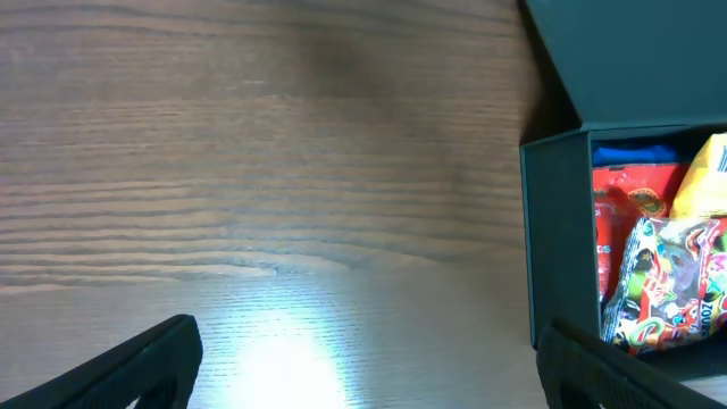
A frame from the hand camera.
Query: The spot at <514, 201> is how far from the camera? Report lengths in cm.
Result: 32.4 cm
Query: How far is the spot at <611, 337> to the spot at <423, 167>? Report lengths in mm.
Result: 194 mm
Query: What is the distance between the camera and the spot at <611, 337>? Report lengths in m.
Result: 0.275 m
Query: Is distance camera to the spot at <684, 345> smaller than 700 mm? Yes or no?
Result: Yes
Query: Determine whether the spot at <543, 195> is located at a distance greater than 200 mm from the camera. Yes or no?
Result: Yes
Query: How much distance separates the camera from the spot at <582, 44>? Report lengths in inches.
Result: 10.9 in
